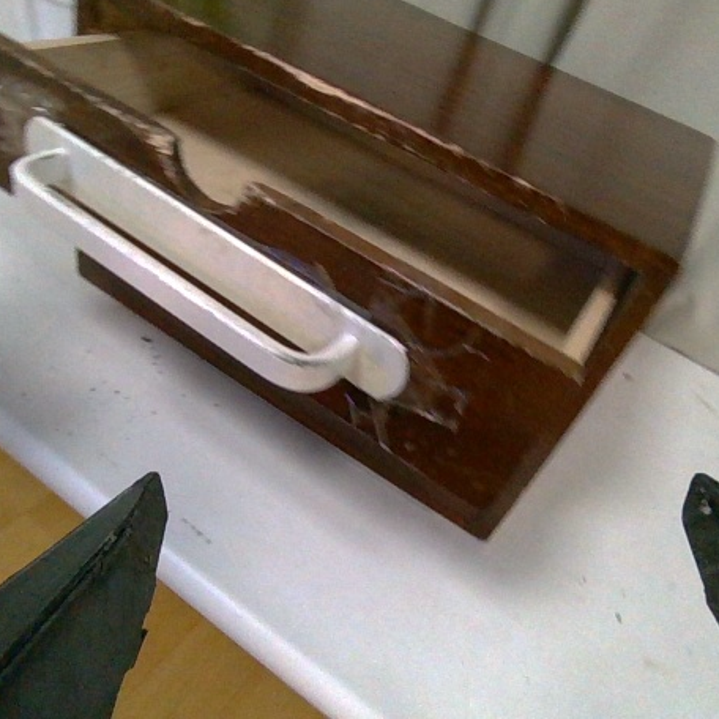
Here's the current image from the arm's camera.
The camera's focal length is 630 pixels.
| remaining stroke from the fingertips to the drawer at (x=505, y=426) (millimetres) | 107 |
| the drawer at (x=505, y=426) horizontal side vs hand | right |
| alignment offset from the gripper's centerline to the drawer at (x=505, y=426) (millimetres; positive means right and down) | 44, 69 |
